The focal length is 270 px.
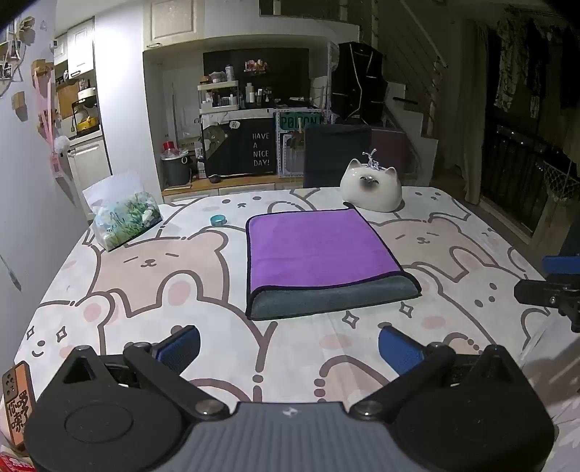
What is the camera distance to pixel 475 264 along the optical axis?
520mm

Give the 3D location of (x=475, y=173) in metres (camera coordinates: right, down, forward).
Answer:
(2.132, -1.051, 2.436)

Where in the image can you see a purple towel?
(315,251)

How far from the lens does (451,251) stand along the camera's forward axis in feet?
1.826

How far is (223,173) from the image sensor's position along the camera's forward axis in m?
2.227

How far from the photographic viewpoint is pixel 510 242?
77.81 inches

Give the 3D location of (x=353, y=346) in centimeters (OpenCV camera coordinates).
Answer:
(9.2, 11.7, 37.0)

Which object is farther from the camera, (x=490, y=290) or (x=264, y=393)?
(x=490, y=290)

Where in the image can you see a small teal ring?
(218, 220)

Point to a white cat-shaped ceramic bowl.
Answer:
(372, 189)

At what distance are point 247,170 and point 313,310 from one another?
6.763 feet

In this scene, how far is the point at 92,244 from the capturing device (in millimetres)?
580

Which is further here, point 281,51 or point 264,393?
point 281,51

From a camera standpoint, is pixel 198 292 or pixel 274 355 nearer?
pixel 274 355

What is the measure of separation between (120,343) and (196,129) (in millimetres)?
2450

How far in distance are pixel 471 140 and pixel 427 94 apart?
0.928m

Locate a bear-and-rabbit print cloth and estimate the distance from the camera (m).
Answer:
(174, 269), 0.506 m

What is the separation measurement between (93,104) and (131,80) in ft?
1.711

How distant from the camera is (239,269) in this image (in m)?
0.507

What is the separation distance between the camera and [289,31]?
1.468m

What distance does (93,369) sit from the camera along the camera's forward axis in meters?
0.068
